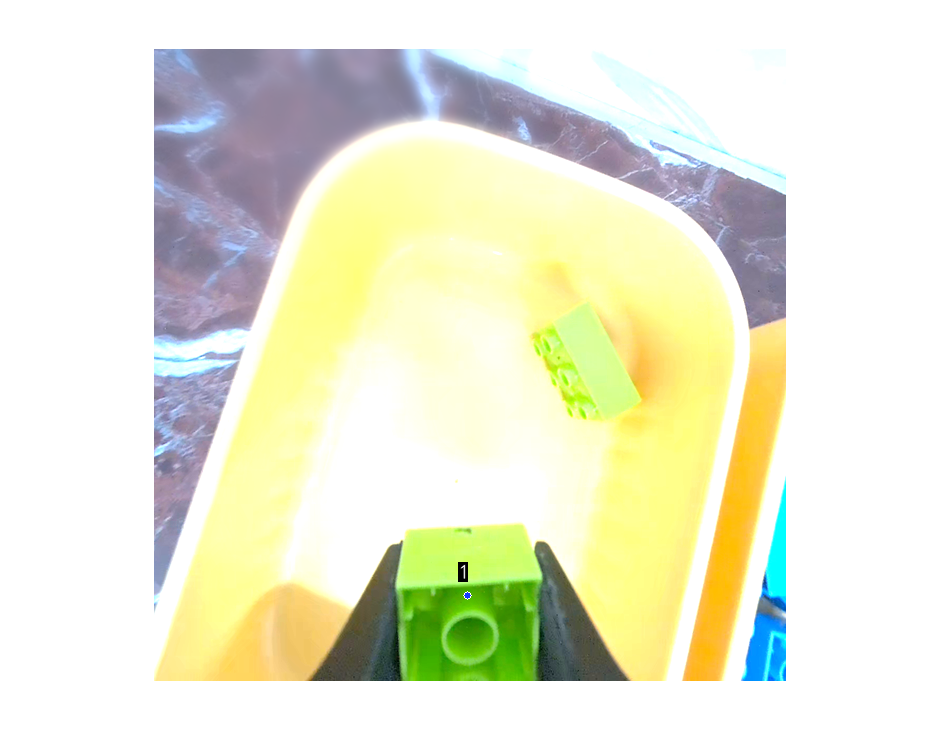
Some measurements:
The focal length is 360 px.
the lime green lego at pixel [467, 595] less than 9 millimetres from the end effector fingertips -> no
